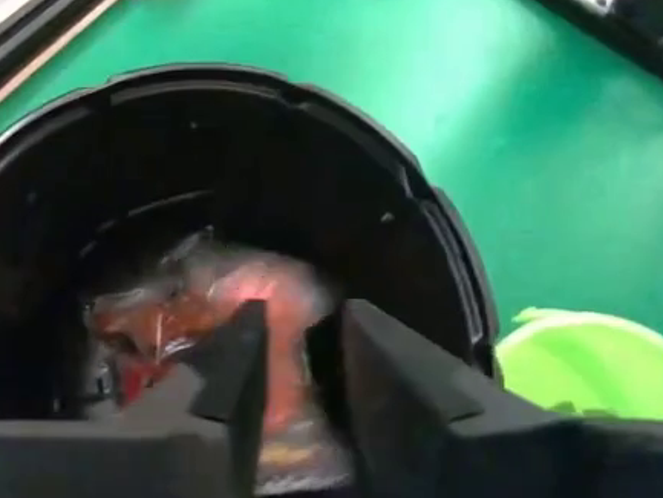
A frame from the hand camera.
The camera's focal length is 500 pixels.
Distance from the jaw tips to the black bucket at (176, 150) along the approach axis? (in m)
0.112 m more.
